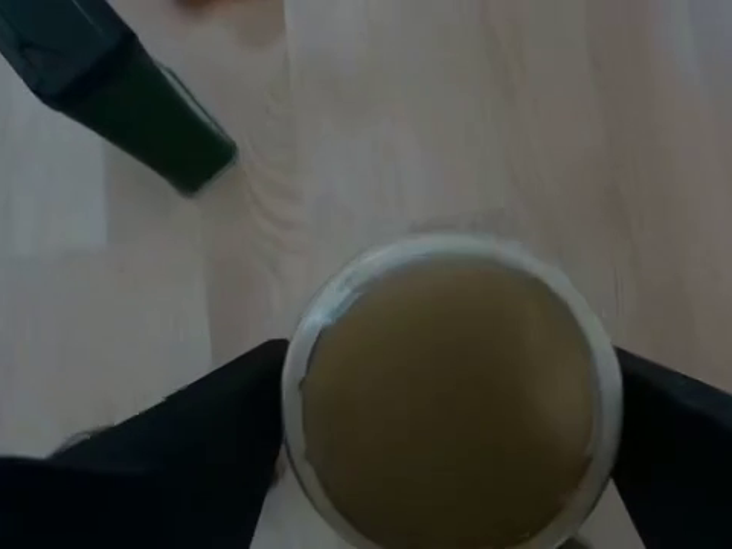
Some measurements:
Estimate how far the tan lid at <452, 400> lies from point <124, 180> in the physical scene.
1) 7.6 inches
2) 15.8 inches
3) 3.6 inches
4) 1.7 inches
1) 7.6 inches
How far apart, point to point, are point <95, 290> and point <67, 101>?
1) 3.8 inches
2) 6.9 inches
1) 3.8 inches
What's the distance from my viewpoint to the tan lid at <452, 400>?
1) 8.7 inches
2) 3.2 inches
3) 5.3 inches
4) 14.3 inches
2) 3.2 inches
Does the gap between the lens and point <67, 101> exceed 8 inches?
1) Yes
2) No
2) No
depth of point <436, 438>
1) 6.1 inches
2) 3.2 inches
2) 3.2 inches
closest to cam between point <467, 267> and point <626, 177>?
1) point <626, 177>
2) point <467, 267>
2) point <467, 267>
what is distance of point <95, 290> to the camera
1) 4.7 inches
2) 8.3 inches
2) 8.3 inches
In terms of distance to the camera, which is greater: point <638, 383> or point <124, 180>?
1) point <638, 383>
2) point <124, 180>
2) point <124, 180>
